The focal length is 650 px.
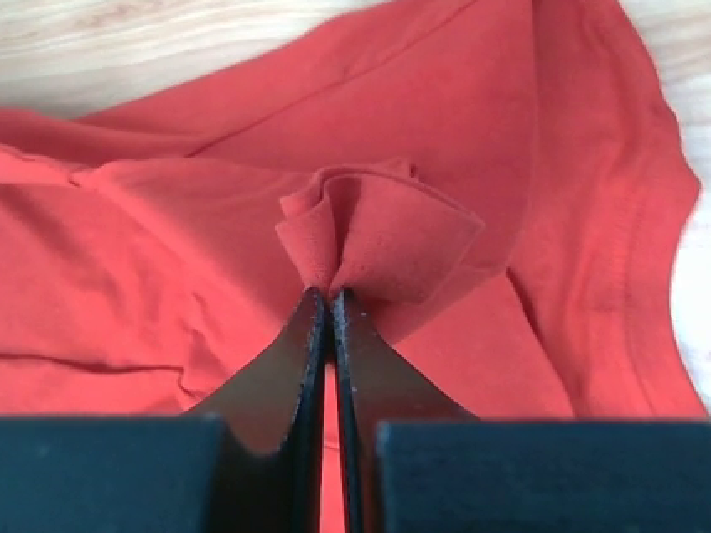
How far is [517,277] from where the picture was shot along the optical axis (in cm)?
29.9

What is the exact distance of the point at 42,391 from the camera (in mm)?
398

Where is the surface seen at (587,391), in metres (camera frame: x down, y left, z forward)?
(0.056, -0.104, 0.298)

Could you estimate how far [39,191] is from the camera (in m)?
0.370

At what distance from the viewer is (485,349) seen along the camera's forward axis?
0.308 m

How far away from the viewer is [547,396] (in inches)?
11.90

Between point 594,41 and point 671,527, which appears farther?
point 594,41

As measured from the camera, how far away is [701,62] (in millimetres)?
261

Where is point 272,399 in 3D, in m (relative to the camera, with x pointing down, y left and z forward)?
(0.018, 0.011, 0.087)

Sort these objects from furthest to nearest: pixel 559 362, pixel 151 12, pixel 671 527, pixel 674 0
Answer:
pixel 151 12
pixel 559 362
pixel 674 0
pixel 671 527

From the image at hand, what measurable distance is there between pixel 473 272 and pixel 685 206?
0.301ft

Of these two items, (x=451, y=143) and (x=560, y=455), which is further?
(x=451, y=143)

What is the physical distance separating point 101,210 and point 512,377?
236mm

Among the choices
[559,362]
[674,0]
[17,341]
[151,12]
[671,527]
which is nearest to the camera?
[671,527]

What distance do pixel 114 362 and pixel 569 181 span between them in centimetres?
26.8

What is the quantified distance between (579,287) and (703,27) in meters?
0.118

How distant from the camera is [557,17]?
0.270 metres

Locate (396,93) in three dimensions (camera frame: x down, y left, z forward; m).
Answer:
(-0.079, -0.019, 0.293)

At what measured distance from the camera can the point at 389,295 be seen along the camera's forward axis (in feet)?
0.501

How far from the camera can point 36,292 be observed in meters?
0.385

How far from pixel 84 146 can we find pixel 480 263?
0.216 meters

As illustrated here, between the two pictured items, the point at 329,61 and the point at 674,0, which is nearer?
the point at 674,0
